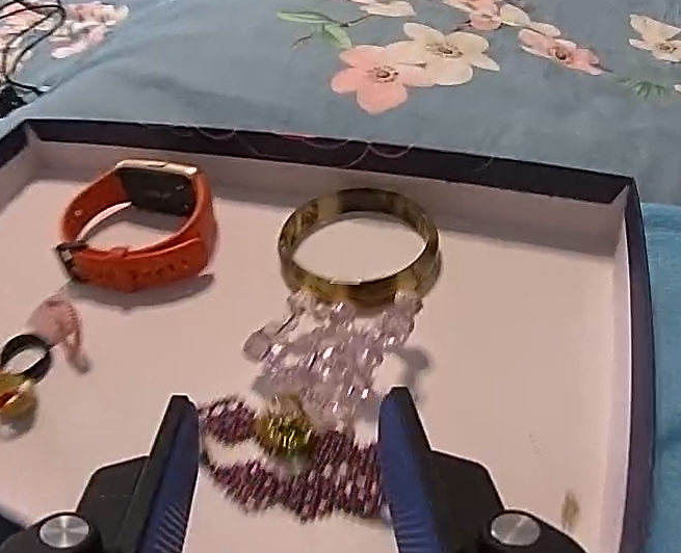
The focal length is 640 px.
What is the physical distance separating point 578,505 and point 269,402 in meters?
0.10

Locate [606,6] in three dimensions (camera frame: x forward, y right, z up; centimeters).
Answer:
(70.7, 34.3, 33.5)

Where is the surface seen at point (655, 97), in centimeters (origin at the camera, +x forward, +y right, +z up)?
(49.0, 27.6, 15.1)

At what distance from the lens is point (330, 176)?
0.27 meters

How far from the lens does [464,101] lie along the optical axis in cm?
45.8

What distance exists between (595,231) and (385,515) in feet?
0.46

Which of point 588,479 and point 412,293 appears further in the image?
point 412,293

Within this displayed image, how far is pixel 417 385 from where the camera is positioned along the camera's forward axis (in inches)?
7.97

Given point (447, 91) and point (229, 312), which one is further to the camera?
point (447, 91)

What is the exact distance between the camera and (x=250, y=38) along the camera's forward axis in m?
0.52

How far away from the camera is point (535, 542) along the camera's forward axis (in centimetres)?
7.7

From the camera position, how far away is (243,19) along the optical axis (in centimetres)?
54.9

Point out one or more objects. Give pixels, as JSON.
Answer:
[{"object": "purple bracelet", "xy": [302, 479]}]

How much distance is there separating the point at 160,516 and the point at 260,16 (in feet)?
1.77

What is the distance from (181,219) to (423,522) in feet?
0.70

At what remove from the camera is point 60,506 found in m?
0.17

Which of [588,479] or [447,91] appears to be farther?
[447,91]

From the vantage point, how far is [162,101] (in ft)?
1.60
